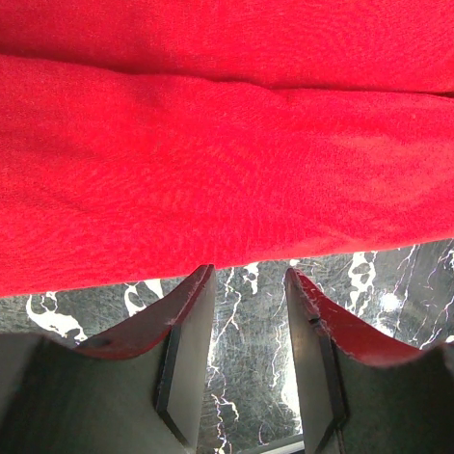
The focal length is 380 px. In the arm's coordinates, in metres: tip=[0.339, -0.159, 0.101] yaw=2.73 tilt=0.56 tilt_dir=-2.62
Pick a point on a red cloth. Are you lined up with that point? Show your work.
Red cloth: pixel (139, 135)
Spot straight below the gripper: (202, 205)
Error right in the image ≈ -0.031 m
Error up in the image ≈ 0.043 m
Image right, in the arm's axes = (cos(yaw), sin(yaw)) = (cos(2.73), sin(2.73)) = (-0.916, 0.400)
Image up, in the arm's axes = (-sin(yaw), cos(yaw)) = (-0.400, -0.916)
Move = error right × image right + error up × image up = -0.031 × (-0.916, 0.400) + 0.043 × (-0.400, -0.916) = (0.011, -0.052) m
Target = tip + move = (0.339, -0.159) + (0.011, -0.052) = (0.350, -0.211) m
Length of the move = √(0.011² + (-0.052)²) = 0.053 m
Lined up (within 0.02 m)? 0.053 ≥ 0.02, so no
